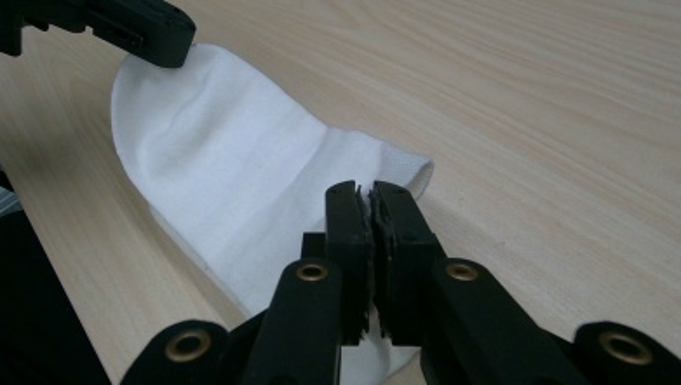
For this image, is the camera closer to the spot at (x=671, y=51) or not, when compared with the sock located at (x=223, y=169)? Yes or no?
no
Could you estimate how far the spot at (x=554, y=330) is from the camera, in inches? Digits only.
5.9
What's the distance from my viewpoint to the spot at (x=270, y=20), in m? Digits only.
0.284
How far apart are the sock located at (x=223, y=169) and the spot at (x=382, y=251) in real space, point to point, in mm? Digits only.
109
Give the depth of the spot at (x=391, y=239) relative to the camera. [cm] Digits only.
8.0
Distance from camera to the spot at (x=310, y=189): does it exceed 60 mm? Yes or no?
yes
